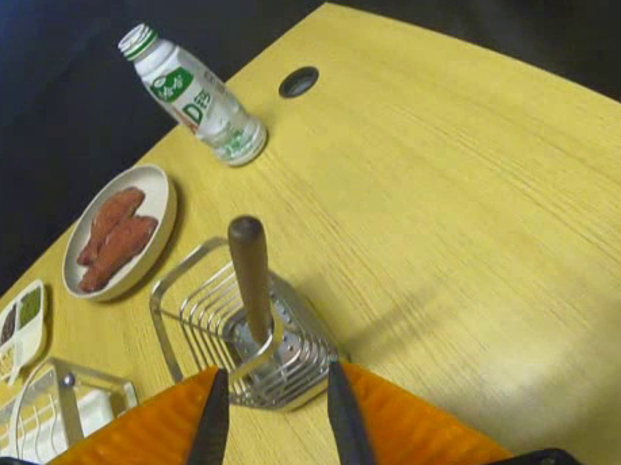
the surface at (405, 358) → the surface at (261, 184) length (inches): 9.4
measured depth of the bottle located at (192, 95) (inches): 14.7
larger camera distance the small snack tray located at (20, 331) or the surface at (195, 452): small snack tray located at (20, 331)
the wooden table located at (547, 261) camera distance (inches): 9.2
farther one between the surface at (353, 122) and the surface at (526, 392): surface at (353, 122)
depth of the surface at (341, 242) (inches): 12.9
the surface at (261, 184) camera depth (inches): 16.4
